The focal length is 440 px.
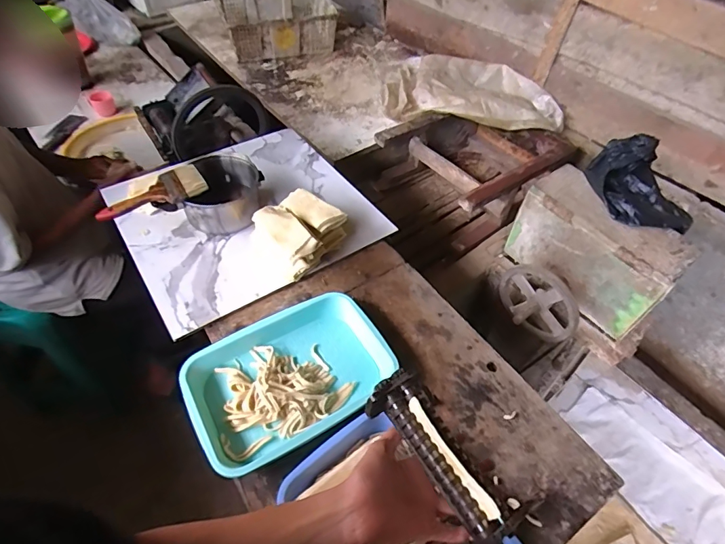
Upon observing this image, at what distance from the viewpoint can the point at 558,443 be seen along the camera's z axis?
67.7 centimetres

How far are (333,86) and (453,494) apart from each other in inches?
67.14

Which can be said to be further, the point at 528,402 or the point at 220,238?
the point at 220,238

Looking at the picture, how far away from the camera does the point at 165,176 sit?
0.871 metres

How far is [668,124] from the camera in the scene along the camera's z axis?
1.439 m

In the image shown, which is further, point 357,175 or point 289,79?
point 289,79

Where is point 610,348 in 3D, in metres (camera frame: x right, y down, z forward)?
(0.566, 0.173, 0.982)

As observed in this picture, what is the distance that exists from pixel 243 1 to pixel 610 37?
1550mm

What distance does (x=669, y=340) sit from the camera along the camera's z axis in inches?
67.87

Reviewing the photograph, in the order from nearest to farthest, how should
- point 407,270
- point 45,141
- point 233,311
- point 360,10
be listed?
1. point 233,311
2. point 407,270
3. point 45,141
4. point 360,10

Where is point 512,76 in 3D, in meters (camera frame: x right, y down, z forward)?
(0.591, -0.766, 1.714)

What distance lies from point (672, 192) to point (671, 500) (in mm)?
1017

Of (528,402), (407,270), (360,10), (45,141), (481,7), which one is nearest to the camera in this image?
(528,402)

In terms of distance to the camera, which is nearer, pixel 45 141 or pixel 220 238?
pixel 220 238

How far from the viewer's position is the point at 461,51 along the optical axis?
1.861m

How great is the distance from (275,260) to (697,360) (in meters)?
1.746

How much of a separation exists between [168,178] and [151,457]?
1.135 metres

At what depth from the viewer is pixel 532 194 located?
99.8cm

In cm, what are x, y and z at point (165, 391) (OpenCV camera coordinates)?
(-67.5, 41.1, 155.4)

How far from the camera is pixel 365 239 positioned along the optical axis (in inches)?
37.11

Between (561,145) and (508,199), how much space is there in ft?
1.002

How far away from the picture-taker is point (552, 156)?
1406 millimetres

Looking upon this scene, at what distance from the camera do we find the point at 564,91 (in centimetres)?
162.5
